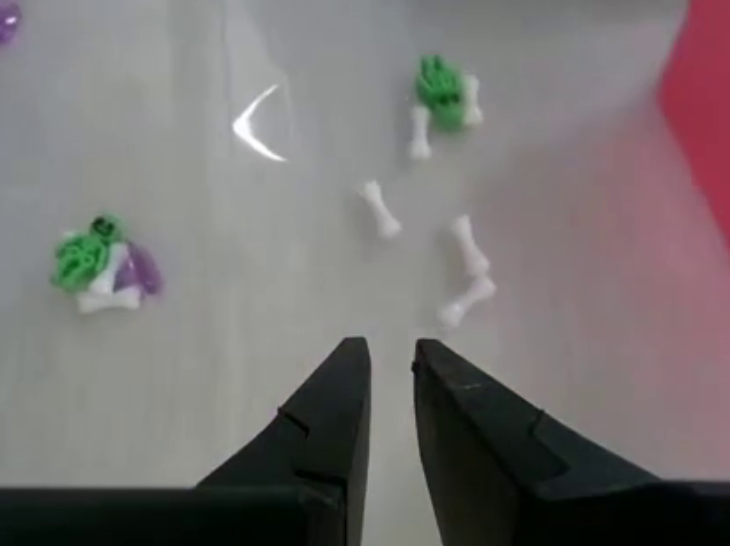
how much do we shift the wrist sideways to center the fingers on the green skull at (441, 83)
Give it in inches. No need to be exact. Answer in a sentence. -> The side-to-side move that centers the gripper on the green skull at (441, 83) is 1 inch to the right.
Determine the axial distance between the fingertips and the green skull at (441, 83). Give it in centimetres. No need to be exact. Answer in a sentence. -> The along-axis distance from the fingertips to the green skull at (441, 83) works out to 17 centimetres.
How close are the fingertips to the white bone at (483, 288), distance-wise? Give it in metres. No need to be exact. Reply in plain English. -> Straight-line range from the fingertips to the white bone at (483, 288): 0.12 metres.
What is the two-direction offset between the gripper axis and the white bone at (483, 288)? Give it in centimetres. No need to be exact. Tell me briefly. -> You'd move 4 centimetres to the right and 3 centimetres down.
